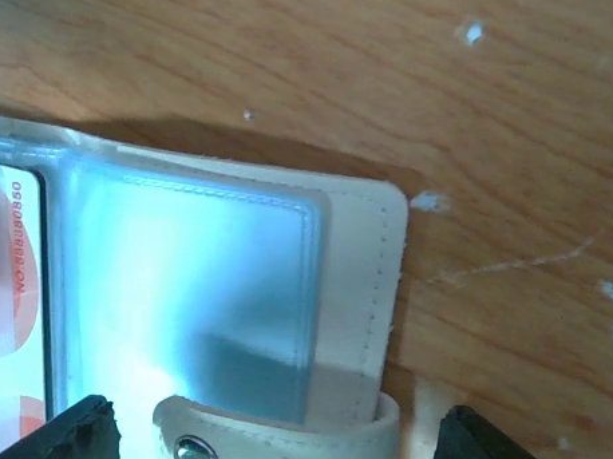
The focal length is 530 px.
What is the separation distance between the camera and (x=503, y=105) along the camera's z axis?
84 mm

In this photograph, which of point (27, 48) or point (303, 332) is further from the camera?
point (27, 48)

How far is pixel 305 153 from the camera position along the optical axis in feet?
0.324

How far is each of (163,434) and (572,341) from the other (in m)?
0.073

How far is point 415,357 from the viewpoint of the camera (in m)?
0.098

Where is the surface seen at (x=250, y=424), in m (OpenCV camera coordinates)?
(-0.010, 0.034, 0.090)

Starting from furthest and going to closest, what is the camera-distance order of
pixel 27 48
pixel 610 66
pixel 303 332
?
pixel 27 48, pixel 303 332, pixel 610 66

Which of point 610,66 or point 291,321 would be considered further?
point 291,321

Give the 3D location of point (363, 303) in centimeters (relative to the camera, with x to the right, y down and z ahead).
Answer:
(1.0, 1.3, 9.4)

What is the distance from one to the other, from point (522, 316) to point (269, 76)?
2.42 inches

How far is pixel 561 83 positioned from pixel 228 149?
0.195 feet

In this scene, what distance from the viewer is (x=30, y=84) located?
124 millimetres

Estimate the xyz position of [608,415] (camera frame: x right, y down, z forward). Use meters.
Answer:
(0.049, 0.030, 0.086)

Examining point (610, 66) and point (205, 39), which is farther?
point (205, 39)

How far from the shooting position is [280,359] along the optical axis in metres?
0.100

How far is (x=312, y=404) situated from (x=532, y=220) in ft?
0.169

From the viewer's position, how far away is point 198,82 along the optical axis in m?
0.105

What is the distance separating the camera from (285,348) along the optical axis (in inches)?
3.90

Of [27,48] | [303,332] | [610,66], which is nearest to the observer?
[610,66]

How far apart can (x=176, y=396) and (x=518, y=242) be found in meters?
0.067

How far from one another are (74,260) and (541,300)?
0.095 meters

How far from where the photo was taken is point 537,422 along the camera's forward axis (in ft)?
0.298

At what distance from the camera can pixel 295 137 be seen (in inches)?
3.89
